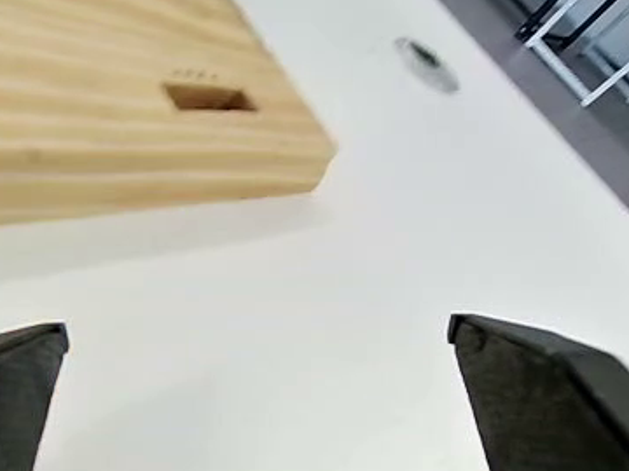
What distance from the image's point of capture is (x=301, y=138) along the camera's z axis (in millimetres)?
212

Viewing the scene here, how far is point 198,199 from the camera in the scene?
19.3cm

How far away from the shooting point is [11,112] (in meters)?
0.142

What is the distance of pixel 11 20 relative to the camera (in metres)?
0.165

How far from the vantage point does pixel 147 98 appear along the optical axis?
177 millimetres

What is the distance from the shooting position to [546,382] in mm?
72

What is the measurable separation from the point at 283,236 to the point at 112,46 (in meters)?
0.091

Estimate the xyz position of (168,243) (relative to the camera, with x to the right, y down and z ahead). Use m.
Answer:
(-0.049, 0.003, 0.174)

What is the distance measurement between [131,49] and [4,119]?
0.063 m

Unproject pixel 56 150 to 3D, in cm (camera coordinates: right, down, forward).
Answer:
(-7.1, -2.3, 14.3)

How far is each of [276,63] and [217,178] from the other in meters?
0.073

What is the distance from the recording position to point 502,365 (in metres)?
0.084

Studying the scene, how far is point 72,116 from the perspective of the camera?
154 millimetres

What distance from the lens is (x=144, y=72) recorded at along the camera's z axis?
184 millimetres

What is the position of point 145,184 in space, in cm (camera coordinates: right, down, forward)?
(-5.5, -1.7, 17.1)

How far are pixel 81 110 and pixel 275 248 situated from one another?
8.2 centimetres
